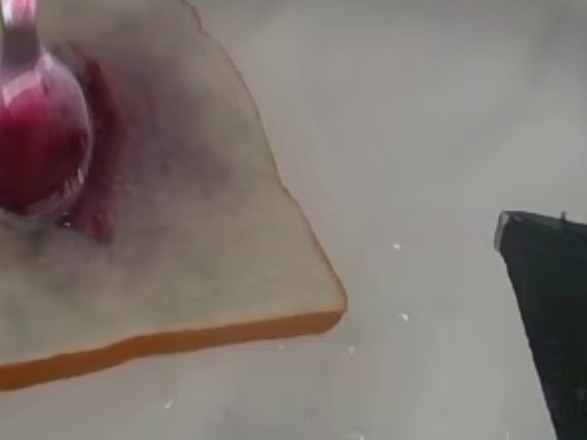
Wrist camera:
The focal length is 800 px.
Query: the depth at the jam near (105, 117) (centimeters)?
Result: Roughly 21.3 centimeters.
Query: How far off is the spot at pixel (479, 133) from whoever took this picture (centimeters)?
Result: About 27.9 centimeters from the camera.
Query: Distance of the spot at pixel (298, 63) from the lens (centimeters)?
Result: That's 27.2 centimeters.
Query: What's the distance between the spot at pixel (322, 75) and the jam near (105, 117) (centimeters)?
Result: roughly 8.8 centimeters
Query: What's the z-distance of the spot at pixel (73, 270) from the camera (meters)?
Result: I'd estimate 0.185 meters.
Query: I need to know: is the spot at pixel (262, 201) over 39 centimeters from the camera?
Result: Nope
